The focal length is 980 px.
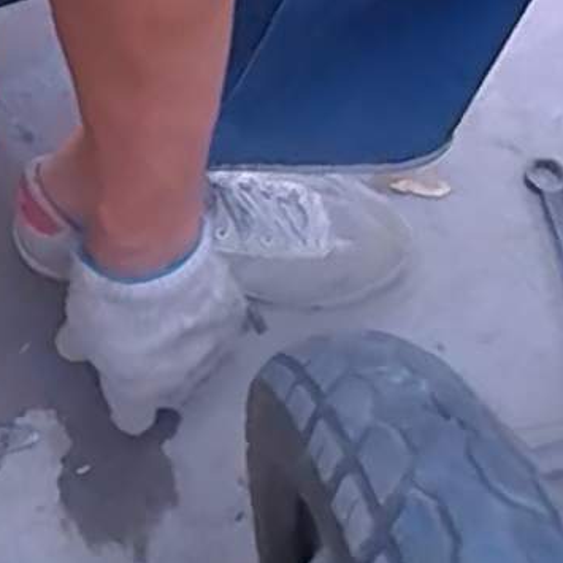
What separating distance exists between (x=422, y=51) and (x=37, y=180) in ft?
0.838

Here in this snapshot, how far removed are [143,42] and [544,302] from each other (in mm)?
430

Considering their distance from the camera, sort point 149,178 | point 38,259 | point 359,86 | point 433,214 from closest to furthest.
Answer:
point 149,178, point 359,86, point 38,259, point 433,214

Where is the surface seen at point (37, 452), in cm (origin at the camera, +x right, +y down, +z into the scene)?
(-15.7, 10.9, 63.5)

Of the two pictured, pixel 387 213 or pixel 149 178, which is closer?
pixel 149 178

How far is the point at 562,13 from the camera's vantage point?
77.6 cm

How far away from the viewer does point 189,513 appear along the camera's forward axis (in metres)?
0.639

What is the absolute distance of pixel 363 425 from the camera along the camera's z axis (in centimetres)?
30.0

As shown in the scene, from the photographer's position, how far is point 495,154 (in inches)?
29.11

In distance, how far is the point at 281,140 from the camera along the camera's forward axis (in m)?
0.538

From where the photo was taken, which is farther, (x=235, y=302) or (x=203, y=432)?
(x=203, y=432)

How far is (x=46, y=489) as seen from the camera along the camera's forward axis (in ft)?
2.067

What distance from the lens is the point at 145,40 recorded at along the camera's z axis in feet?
1.154

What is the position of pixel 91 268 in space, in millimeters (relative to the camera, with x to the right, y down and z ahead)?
(-101, -7, 520)

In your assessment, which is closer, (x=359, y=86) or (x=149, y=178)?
(x=149, y=178)

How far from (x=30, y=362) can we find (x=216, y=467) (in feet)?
0.458

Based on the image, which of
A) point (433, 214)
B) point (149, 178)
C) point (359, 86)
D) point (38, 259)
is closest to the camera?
point (149, 178)

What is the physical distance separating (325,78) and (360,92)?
2.0 centimetres

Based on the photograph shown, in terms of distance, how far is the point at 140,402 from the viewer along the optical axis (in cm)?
56.5

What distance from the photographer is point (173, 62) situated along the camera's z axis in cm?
36.8

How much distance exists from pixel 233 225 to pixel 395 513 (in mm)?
364

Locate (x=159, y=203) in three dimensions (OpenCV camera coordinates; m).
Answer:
(-0.057, -0.036, 0.456)
